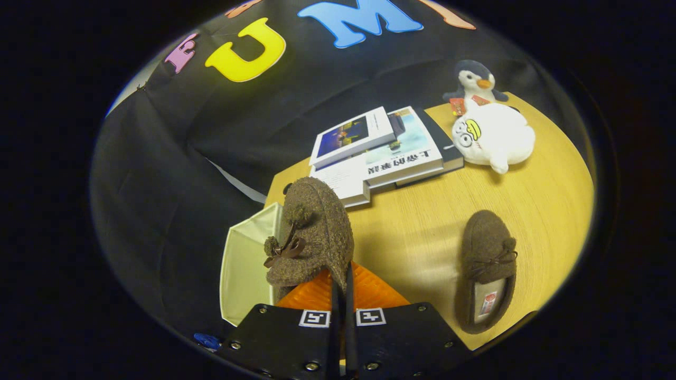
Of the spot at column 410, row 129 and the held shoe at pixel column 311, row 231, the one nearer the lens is the held shoe at pixel column 311, row 231.
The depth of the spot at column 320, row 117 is 601 mm.
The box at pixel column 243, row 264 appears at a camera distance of 316 mm.
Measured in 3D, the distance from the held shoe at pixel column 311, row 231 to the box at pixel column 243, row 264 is 306 mm.
